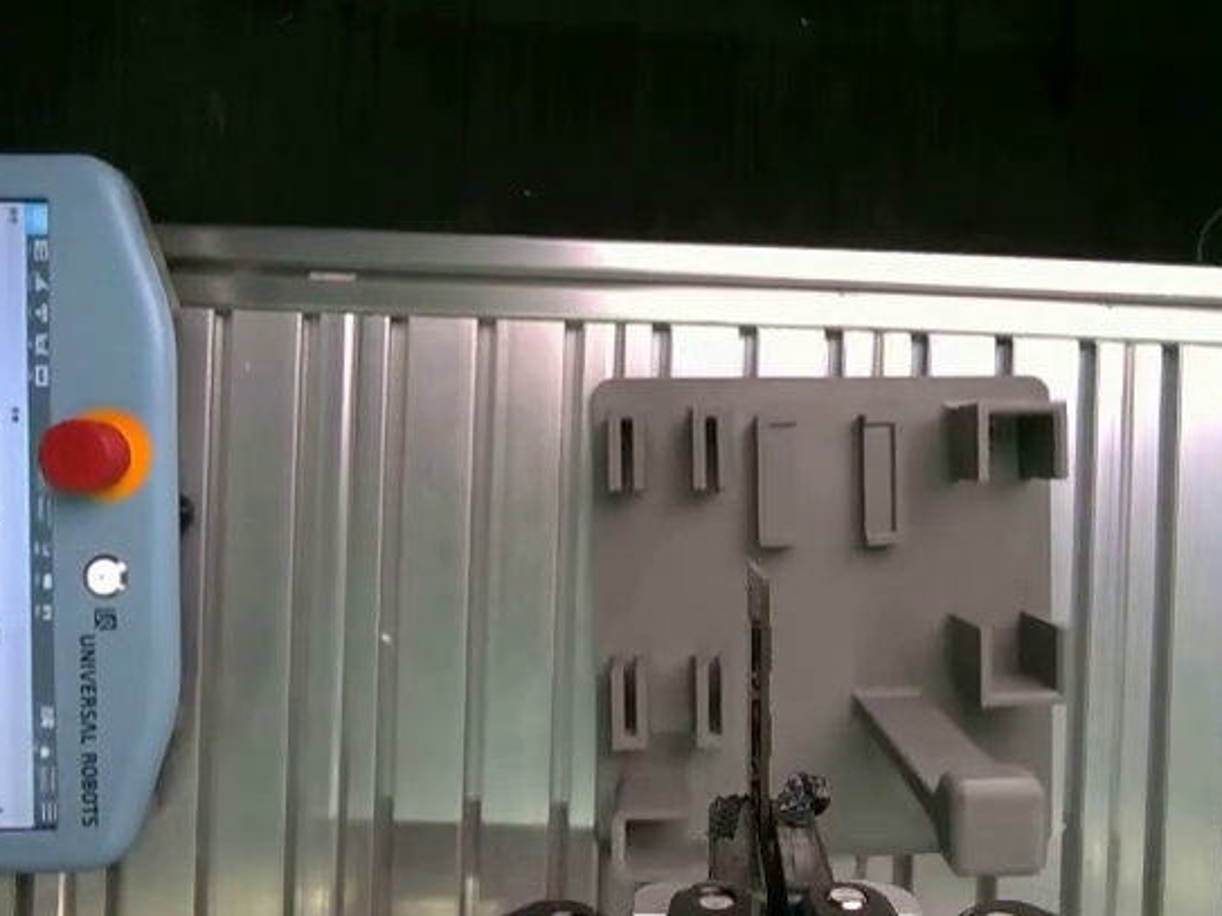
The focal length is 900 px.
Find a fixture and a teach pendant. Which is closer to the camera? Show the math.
Fixture: pixel (820, 584), depth ≈ 40.0 cm
Teach pendant: pixel (57, 521), depth ≈ 35.9 cm
Comparison: 35.9 < 40.0
Closer: teach pendant
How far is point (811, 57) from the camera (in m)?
1.18
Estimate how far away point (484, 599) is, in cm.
40.1
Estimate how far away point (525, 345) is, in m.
0.40
